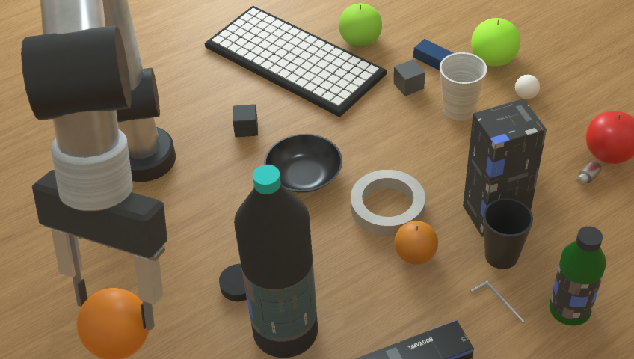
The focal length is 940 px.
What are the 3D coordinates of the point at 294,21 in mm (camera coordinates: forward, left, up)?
(1709, 40, 287)

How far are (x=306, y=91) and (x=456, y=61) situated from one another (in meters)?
0.25

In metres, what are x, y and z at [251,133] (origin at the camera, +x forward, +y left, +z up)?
(1.511, 0.105, 0.074)

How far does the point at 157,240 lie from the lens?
890 mm

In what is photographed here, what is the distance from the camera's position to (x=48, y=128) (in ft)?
5.09

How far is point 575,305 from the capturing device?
122.0 centimetres

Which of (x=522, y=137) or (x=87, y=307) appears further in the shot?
(x=522, y=137)

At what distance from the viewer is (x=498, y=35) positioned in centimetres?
154.9

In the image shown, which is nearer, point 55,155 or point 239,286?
point 55,155

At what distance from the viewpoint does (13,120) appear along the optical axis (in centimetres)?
156.7

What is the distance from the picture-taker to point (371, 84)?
1.57m

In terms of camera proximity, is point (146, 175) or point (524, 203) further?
point (146, 175)

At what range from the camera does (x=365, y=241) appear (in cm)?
136.5

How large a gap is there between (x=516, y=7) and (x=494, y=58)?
0.634ft

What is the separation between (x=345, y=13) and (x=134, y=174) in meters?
0.47

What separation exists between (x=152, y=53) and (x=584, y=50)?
75.1cm

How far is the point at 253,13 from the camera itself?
1.70 m
